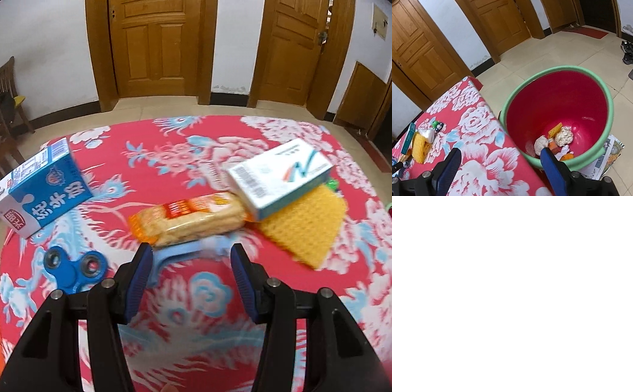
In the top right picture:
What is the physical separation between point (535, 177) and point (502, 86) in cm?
122.1

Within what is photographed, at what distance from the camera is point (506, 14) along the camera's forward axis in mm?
1704

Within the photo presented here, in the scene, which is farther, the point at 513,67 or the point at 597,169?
the point at 513,67

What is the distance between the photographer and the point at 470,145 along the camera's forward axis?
8.31 inches

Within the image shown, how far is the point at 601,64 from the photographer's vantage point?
1.008 metres

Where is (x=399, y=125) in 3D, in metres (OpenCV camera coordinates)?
(-1.946, 0.393, 1.442)

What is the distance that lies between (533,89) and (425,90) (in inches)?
80.05

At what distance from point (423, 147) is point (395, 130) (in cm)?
222.4

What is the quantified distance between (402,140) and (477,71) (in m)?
1.486

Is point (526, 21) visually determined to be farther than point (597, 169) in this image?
Yes

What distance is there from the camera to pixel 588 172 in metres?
0.295

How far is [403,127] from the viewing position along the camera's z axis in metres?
1.500

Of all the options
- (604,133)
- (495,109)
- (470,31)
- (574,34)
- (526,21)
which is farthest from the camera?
(526,21)

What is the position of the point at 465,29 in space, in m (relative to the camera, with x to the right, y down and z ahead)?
(-0.571, -0.912, 1.363)

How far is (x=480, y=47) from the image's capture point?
5.197 feet

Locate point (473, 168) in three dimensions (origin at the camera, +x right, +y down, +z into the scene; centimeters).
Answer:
(-6.4, 11.4, 17.4)

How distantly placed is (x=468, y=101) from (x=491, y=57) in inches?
60.58

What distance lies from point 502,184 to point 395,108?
7.075ft

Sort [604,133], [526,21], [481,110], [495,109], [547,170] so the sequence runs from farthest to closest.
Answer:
[526,21], [495,109], [481,110], [604,133], [547,170]

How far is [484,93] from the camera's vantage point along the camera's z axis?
1372 mm

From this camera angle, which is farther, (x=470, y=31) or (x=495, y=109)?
(x=470, y=31)

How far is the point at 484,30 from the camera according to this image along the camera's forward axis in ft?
5.532

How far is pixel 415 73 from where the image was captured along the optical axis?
1.500 meters
